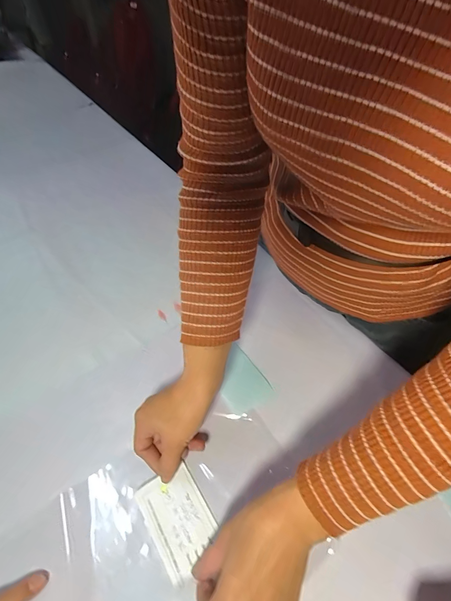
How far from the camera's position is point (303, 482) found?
0.251 metres

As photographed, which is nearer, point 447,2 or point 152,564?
point 447,2

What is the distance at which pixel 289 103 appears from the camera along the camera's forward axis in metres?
0.194

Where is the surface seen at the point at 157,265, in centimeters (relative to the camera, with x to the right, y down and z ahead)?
(-32.4, -16.8, 151.3)

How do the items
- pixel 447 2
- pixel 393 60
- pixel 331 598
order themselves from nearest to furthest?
pixel 447 2 < pixel 393 60 < pixel 331 598

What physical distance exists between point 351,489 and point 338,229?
0.223 meters

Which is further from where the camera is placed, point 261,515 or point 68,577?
point 68,577

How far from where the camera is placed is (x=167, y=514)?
331mm

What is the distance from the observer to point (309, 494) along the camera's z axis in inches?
9.62

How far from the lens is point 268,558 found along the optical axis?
243 mm

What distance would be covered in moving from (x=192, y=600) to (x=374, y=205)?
36.9 centimetres

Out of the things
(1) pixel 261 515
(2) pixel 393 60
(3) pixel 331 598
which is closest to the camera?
(2) pixel 393 60

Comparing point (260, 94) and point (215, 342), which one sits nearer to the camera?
point (260, 94)

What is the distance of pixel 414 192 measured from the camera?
189mm

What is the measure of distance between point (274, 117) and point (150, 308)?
1.255 meters

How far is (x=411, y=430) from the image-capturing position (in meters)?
0.225

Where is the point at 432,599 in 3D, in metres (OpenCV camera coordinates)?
(0.183, 0.263, 0.282)

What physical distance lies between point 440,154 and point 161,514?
15.16 inches

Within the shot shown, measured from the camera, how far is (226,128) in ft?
0.840

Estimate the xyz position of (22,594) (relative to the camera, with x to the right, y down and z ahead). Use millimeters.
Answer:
(-183, 265, 287)

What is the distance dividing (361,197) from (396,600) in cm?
35.0

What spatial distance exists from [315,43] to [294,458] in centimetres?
37.0

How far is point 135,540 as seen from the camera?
1.046 ft
